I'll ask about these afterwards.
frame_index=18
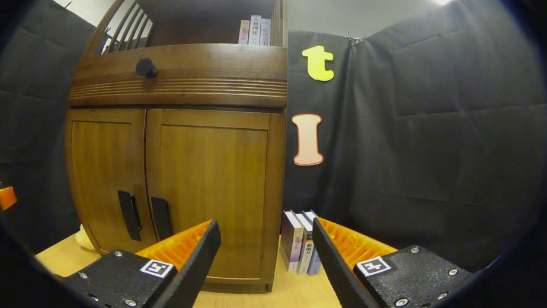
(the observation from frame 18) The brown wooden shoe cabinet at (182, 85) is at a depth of 12.1 in.
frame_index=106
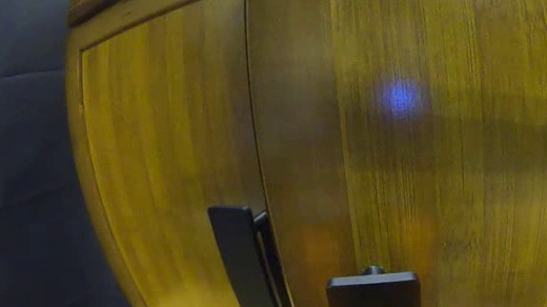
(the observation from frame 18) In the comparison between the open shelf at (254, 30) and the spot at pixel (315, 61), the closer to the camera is the open shelf at (254, 30).
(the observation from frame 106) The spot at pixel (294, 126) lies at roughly 6.7 in from the camera.
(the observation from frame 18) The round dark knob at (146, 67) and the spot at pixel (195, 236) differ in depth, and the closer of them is the spot at pixel (195, 236).
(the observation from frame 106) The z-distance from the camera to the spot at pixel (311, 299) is 7.3 in.
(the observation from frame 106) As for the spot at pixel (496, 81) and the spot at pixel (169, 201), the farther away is the spot at pixel (169, 201).
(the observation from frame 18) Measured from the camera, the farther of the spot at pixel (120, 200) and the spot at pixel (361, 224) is the spot at pixel (361, 224).
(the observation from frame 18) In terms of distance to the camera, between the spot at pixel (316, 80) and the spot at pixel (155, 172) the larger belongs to the spot at pixel (316, 80).
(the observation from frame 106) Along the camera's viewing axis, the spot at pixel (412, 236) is 6.1 in out.
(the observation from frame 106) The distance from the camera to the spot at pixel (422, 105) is 5.6 in.
